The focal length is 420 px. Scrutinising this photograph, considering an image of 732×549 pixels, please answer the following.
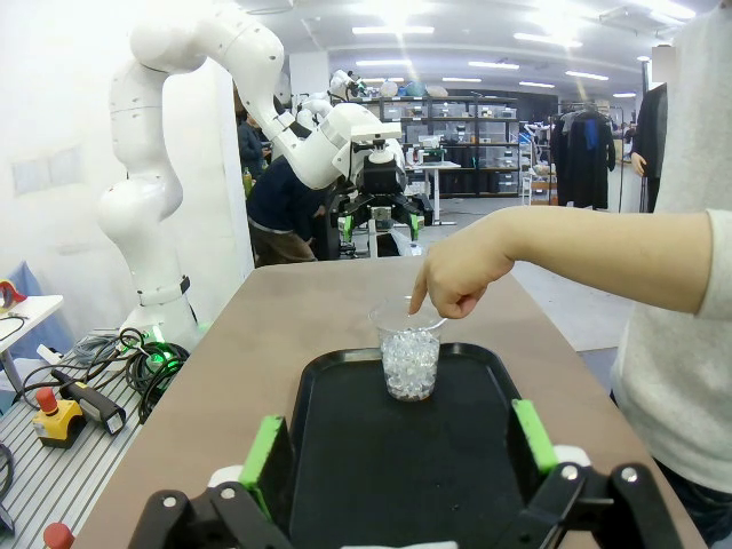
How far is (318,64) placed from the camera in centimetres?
540.0

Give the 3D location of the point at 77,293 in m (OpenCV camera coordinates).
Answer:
(-1.595, 0.031, 2.000)

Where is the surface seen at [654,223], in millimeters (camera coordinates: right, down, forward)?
(233, -50, 267)

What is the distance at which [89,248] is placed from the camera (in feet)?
6.27

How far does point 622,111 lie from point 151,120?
711.7 cm

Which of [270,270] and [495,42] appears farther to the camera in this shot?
[495,42]

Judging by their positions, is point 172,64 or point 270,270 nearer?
point 172,64

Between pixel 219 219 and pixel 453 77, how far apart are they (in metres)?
4.83

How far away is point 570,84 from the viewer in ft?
17.39

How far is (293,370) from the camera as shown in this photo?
558 mm

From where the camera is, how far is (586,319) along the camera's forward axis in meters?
2.44

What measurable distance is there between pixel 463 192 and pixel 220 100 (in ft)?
15.56

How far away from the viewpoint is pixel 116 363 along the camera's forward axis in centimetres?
78.4

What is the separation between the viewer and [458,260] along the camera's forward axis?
1.206 feet

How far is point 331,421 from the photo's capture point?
451 millimetres

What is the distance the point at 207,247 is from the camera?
1.90m

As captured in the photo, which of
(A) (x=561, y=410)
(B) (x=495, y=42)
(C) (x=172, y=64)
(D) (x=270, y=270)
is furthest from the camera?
(B) (x=495, y=42)

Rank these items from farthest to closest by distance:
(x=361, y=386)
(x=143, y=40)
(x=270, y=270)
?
1. (x=270, y=270)
2. (x=143, y=40)
3. (x=361, y=386)

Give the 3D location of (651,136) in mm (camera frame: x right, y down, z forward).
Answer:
(1701, -877, 1885)

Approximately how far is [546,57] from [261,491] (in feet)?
22.11

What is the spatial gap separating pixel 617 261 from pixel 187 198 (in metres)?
1.87

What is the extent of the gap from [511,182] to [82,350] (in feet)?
19.64
